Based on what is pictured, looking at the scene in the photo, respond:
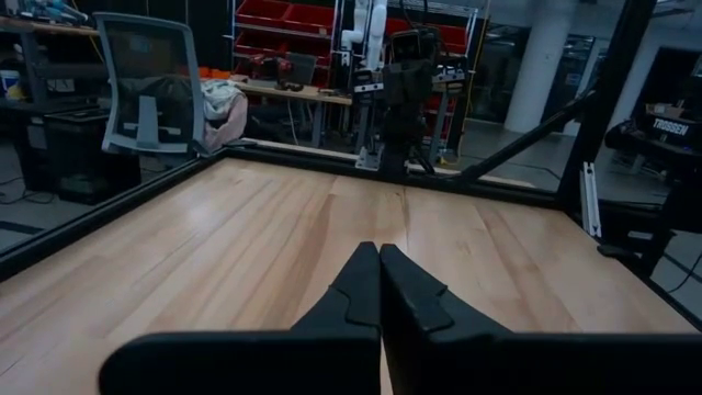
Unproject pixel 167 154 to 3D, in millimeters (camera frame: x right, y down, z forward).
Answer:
(-953, -239, 1804)

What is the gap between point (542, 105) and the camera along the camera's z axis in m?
4.650

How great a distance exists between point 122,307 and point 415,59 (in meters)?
0.519

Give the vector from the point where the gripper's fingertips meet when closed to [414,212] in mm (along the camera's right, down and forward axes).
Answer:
(96, 1, 517)

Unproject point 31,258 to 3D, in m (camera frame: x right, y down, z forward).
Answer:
(-0.332, 0.059, 0.361)

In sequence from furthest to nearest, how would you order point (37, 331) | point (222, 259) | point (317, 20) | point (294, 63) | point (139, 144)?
point (317, 20)
point (294, 63)
point (139, 144)
point (222, 259)
point (37, 331)

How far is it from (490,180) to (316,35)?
10.184 feet

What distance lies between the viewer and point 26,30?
2597mm

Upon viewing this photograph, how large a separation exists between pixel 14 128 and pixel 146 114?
1075 mm

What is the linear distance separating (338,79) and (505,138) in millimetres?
2531

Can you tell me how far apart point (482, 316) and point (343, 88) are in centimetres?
316.0

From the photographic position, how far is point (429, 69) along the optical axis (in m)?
0.543

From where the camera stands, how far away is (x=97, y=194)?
215.4 centimetres

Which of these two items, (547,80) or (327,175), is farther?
(547,80)

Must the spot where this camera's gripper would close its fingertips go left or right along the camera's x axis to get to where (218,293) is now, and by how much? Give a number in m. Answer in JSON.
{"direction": "left", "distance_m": 0.147}

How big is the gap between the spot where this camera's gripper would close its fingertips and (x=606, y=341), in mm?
76

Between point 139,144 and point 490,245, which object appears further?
point 139,144

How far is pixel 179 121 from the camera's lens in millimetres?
1827

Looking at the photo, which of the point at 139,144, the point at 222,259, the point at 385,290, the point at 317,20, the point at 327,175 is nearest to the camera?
the point at 385,290

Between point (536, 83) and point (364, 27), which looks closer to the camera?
point (364, 27)

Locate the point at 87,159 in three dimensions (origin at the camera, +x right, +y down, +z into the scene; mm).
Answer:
(-1560, -242, 2055)

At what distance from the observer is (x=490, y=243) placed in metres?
0.547

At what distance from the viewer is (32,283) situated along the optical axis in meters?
0.336

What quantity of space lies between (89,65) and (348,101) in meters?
2.323

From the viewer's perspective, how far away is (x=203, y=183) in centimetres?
62.3

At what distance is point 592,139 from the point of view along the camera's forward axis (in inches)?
28.51

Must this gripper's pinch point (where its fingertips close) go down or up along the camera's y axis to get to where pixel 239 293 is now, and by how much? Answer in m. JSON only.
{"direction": "down", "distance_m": 0.076}
